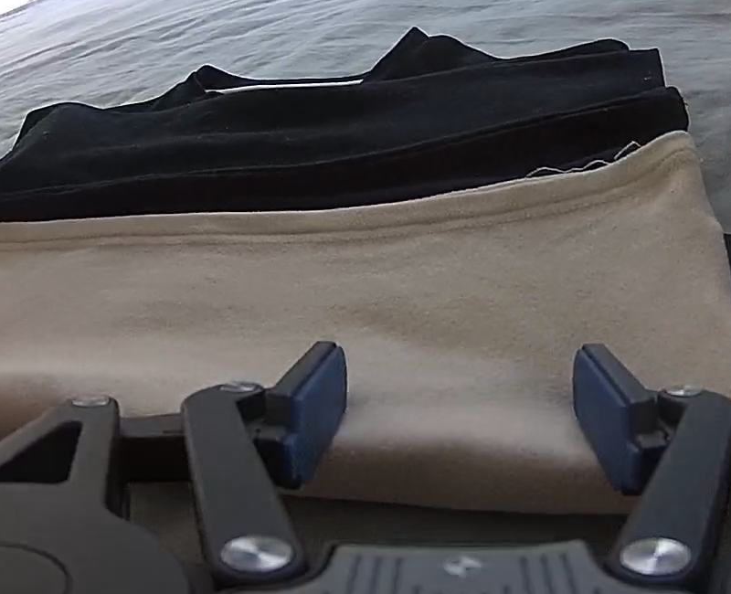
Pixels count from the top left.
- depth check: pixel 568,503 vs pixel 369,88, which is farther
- Pixel 369,88
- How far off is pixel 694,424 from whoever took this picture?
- 9 centimeters
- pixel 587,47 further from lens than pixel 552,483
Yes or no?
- Yes
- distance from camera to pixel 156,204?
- 29 centimeters
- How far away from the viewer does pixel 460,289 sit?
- 20 centimeters
